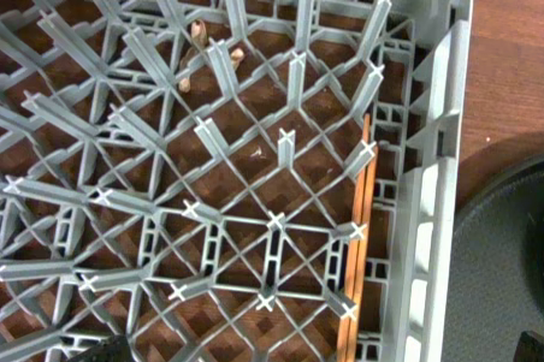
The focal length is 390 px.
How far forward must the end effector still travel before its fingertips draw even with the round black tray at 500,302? 0.210 metres
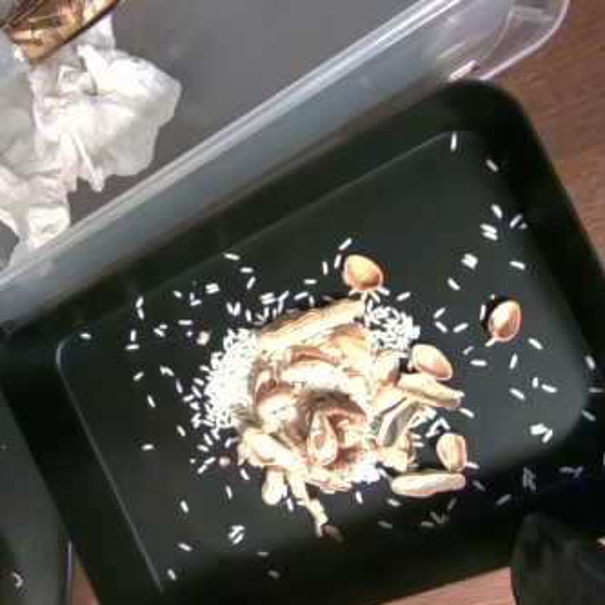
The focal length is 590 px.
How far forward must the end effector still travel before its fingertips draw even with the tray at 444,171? 0.205 metres
